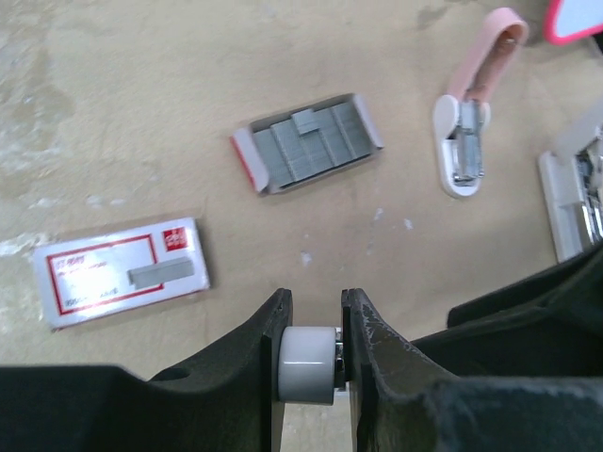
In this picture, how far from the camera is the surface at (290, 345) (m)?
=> 0.113 m.
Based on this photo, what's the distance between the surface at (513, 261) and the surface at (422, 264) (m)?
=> Somewhere around 0.076 m.
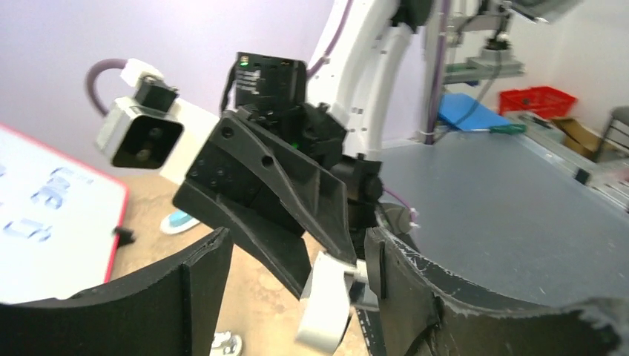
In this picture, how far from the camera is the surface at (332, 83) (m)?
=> 0.366 m.
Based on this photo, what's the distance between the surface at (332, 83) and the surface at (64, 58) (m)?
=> Somewhere around 0.586 m.
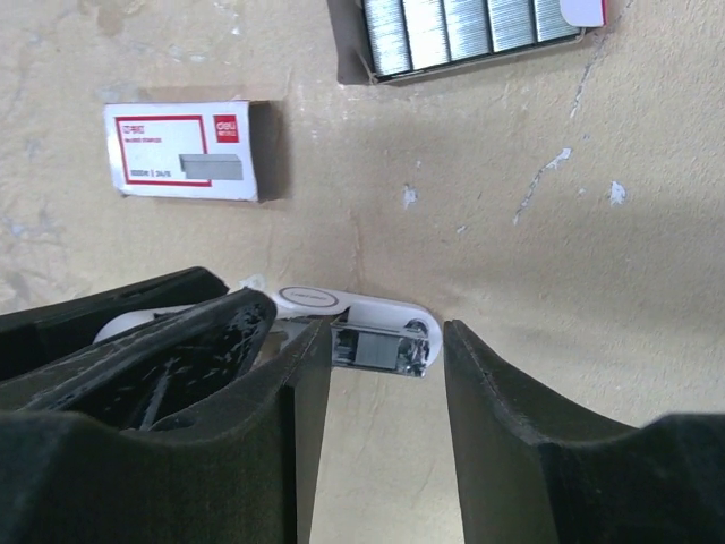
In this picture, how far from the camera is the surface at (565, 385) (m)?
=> 0.183 m.
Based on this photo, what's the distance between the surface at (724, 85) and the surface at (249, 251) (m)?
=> Somewhere around 0.181 m.
